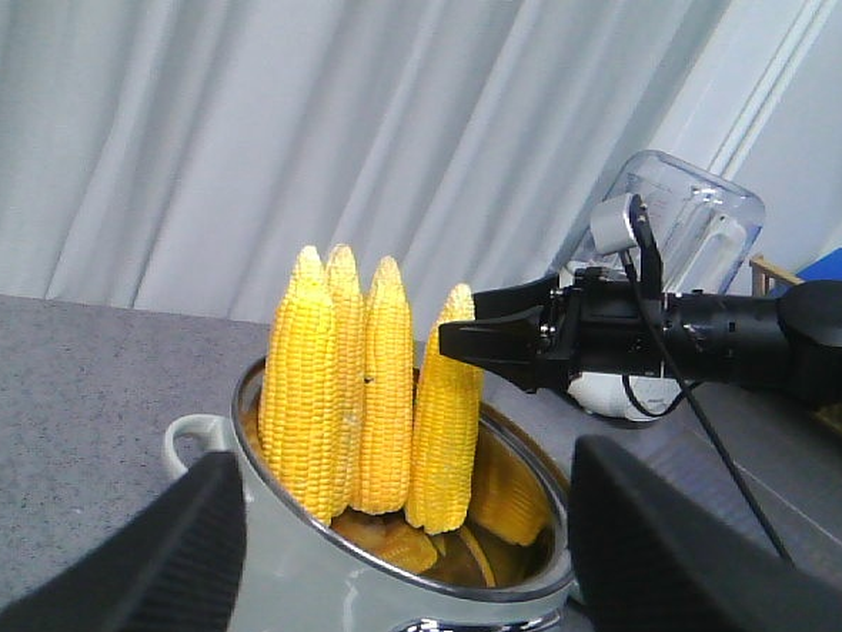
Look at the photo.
Query: Am I supposed to move up or down in my camera frame to point at the pot? Answer in JSON.
Result: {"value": "down"}
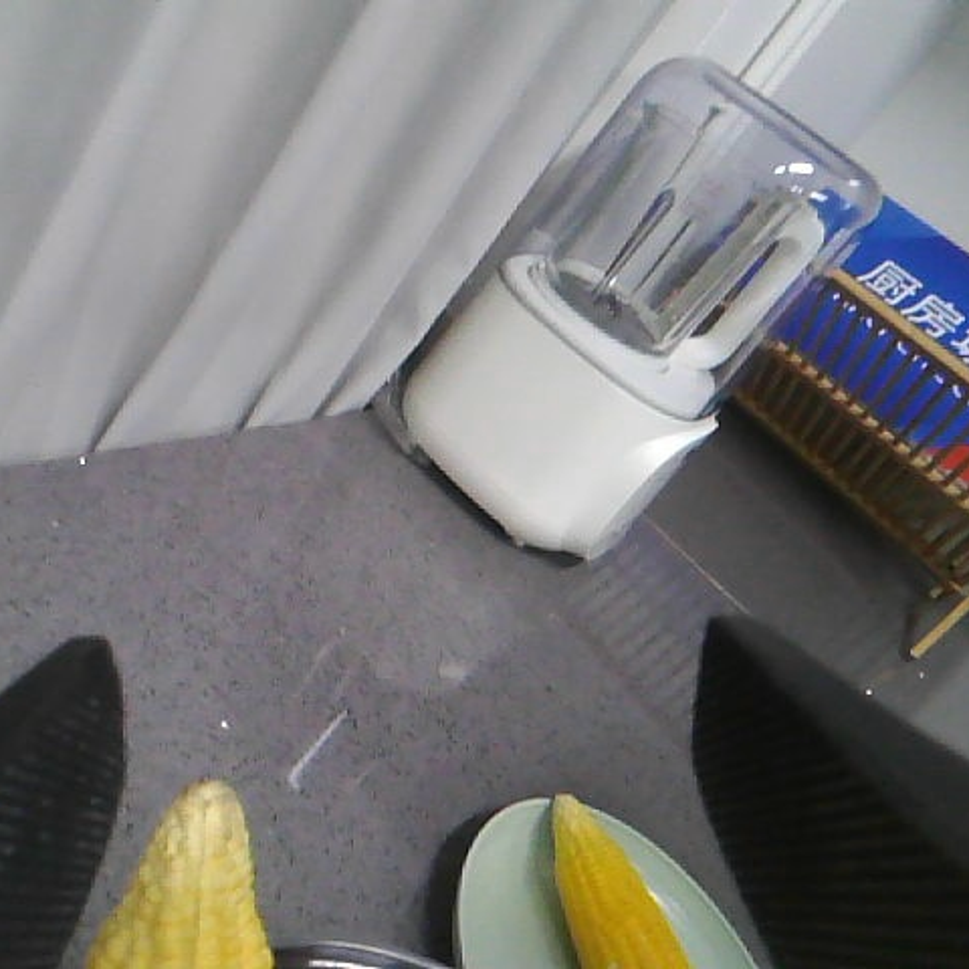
Query: Am I supposed to move up or down in my camera frame to point at the pale plate at [507, 903]? Answer in JSON.
Result: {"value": "down"}
